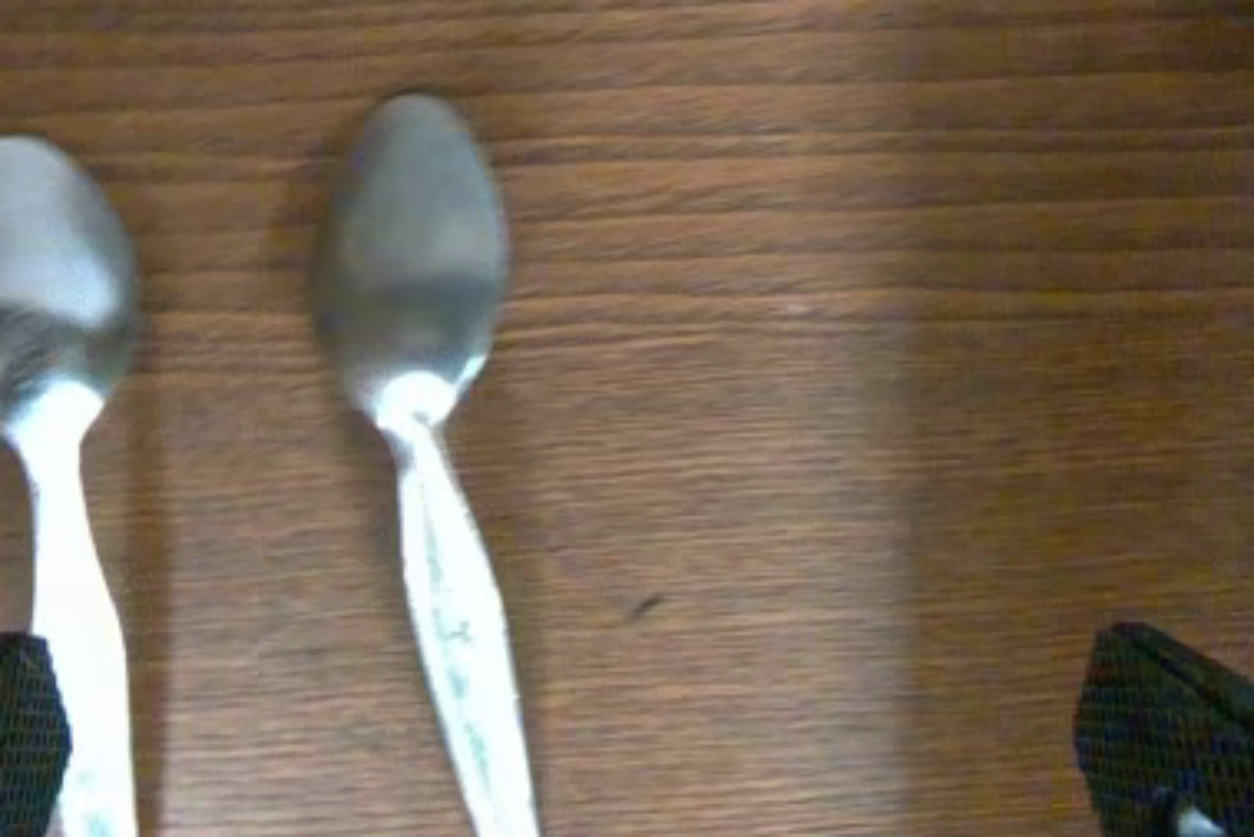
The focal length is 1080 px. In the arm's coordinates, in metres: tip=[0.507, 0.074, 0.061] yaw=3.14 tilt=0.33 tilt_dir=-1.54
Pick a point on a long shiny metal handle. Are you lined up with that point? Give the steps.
Long shiny metal handle: pixel (454, 600)
Spot straight below the gripper: (579, 479)
Error right in the image ≈ -0.017 m
Error up in the image ≈ -0.015 m
Image right, in the arm's axes = (cos(yaw), sin(yaw)) = (cos(3.14), sin(3.14)) = (-1.000, 0.002)
Image up, in the arm's axes = (-sin(yaw), cos(yaw)) = (-0.002, -1.000)
Move = error right × image right + error up × image up = -0.017 × (-1.000, 0.002) + (-0.015) × (-0.002, -1.000) = (0.017, 0.015) m
Goal = tip + move = (0.507, 0.074) + (0.017, 0.015) = (0.524, 0.089) m
Length of the move = √(0.017² + 0.015²) = 0.023 m
Lined up (within 0.02 m)? 0.023 ≥ 0.02, so no
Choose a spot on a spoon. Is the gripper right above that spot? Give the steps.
Spoon: pixel (21, 243)
Spot straight below the gripper: (579, 479)
Error right in the image ≈ -0.075 m
Error up in the image ≈ 0.036 m
Image right, in the arm's axes = (cos(yaw), sin(yaw)) = (cos(3.14), sin(3.14)) = (-1.000, 0.002)
Image up, in the arm's axes = (-sin(yaw), cos(yaw)) = (-0.002, -1.000)
Move = error right × image right + error up × image up = -0.075 × (-1.000, 0.002) + 0.036 × (-0.002, -1.000) = (0.075, -0.036) m
Goal = tip + move = (0.507, 0.074) + (0.075, -0.036) = (0.582, 0.038) m
Length of the move = √(0.075² + (-0.036)²) = 0.083 m
Lined up (within 0.02 m)? 0.083 ≥ 0.02, so no
